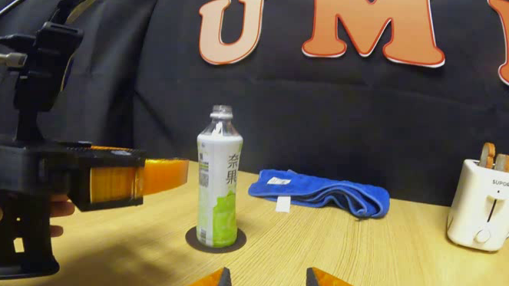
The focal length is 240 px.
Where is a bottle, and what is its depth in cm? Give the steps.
Position in the image: (220, 141)
Opposite edges: (198, 176), (235, 176)
Span in pixels = 235 - 198 = 37 px
Physical span ≈ 4.8 cm
Depth = focal length × physical span / span in pixels = 240 × 4.8 / 37 = 31.1 cm
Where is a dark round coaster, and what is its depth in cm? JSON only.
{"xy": [196, 244], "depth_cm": 32.6}
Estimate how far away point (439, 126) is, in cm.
44.1
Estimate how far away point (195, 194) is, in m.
0.541
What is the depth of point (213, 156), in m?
0.296
